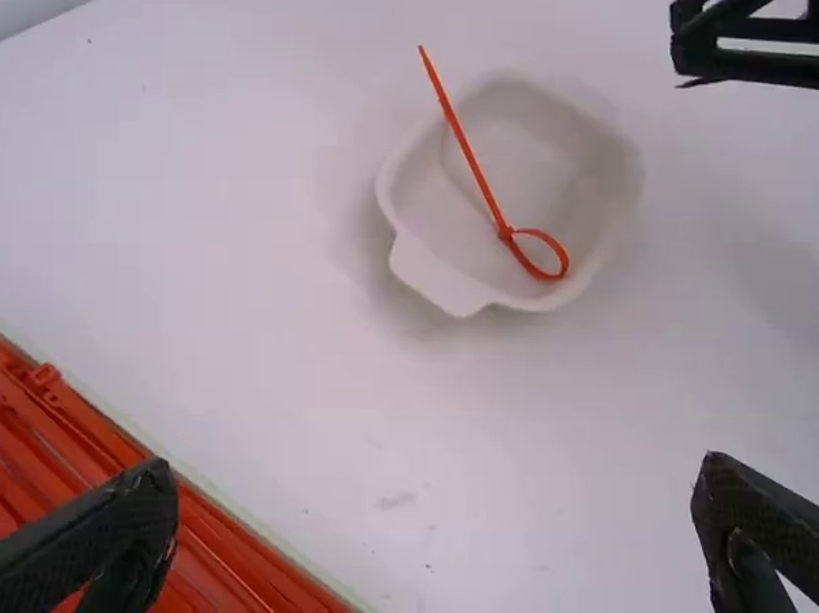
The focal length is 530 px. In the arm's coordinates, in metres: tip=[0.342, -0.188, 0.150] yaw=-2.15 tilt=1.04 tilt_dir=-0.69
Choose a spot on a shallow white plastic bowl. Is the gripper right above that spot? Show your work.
Shallow white plastic bowl: at (563, 174)
Where the gripper would land: (362, 575)
Offset right in the image ≈ 0.132 m
Offset up in the image ≈ 0.273 m
Image right, in the arm's axes = (cos(yaw), sin(yaw)) = (cos(-2.15), sin(-2.15)) = (-0.547, -0.837)
Image up, in the arm's axes = (-sin(yaw), cos(yaw)) = (0.837, -0.547)
Move = offset right × image right + offset up × image up = 0.132 × (-0.547, -0.837) + 0.273 × (0.837, -0.547) = (0.156, -0.260) m
New position = tip + move = (0.342, -0.188) + (0.156, -0.260) = (0.498, -0.448) m
Distance to move = √(0.156² + (-0.260)²) = 0.303 m
Lined up (within 0.02 m)? 0.303 ≥ 0.02, so no
